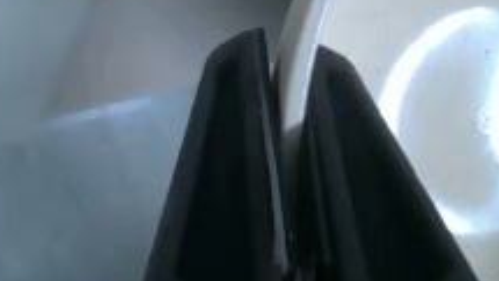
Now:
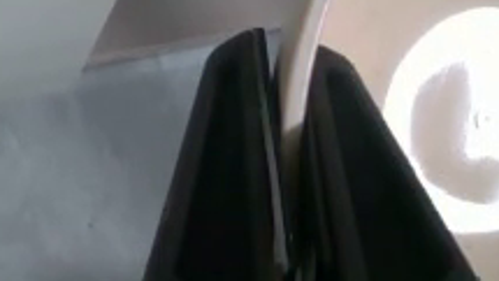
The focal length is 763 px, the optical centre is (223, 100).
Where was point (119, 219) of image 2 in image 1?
[73, 245]
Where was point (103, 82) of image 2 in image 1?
[60, 127]
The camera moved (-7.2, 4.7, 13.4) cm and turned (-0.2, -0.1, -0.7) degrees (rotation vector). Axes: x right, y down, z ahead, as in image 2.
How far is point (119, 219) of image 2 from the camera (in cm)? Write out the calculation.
Same point in image 1: (73, 245)
Lens distortion: small
Corrected for the turn = (73, 245) rotated by (0.2, 0.1, 0.7) degrees = (73, 240)
Parallax in x = 73 - 119 = -46 px
Pixels from centre = 73 - 223 = -150 px
Depth = (focal length · move right - pixels from centre · move ahead) / parallax = (763 · (-7.2) - (-150) · 13.4) / (-46) = (-5493.6 - (-2010)) / (-46) = -3483.6 / (-46) = 75.7 cm
